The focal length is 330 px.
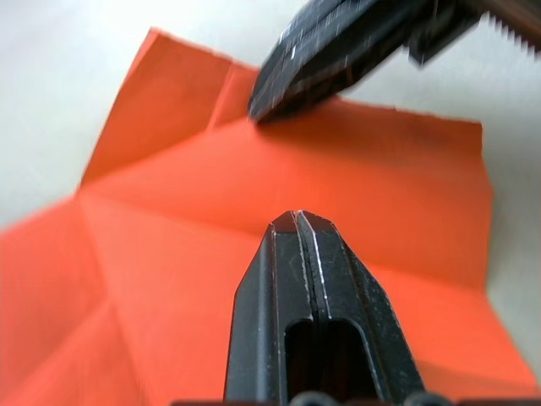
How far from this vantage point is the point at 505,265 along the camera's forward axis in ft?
0.359

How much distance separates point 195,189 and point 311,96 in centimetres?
5.5

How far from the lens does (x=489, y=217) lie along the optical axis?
0.118 metres

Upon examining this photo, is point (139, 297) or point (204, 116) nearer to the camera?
point (139, 297)

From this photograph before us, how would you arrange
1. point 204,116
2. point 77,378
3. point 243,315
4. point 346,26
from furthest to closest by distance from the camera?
point 204,116
point 346,26
point 77,378
point 243,315

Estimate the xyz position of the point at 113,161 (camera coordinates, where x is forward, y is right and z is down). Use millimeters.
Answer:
(123, -58, -15)

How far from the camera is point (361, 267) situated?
6.9cm

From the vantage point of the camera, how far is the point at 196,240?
0.339ft

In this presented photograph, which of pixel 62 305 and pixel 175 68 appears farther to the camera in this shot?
pixel 175 68

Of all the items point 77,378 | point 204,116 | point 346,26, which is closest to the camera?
point 77,378

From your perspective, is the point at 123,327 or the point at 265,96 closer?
the point at 123,327

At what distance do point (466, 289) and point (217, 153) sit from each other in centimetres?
9.7

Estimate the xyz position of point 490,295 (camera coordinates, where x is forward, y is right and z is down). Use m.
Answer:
(0.104, 0.070, 0.030)

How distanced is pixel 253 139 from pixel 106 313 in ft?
0.265

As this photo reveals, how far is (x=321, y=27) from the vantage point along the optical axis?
109mm

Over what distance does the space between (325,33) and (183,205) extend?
0.073 meters

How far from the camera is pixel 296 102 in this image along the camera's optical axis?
0.410ft

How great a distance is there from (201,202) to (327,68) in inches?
2.43

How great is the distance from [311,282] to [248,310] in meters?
0.013

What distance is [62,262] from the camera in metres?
0.099

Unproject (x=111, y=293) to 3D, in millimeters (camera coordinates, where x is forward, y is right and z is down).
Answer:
(92, -44, 26)

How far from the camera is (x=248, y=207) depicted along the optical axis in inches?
4.46

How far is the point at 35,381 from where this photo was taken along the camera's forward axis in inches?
3.21
